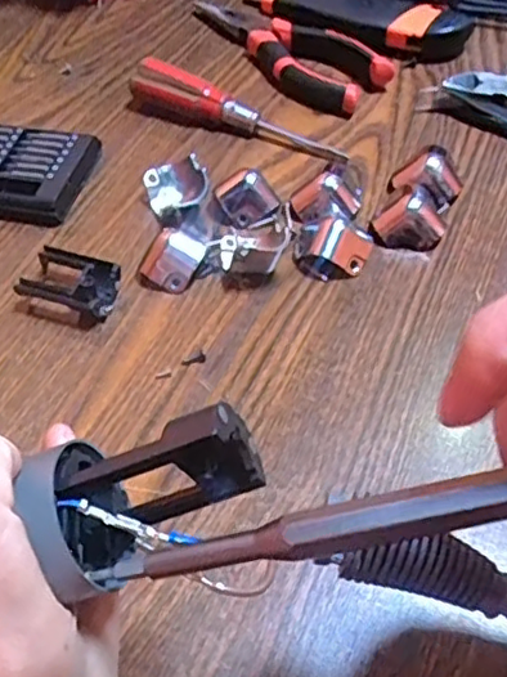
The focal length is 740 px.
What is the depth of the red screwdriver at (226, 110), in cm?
43.8
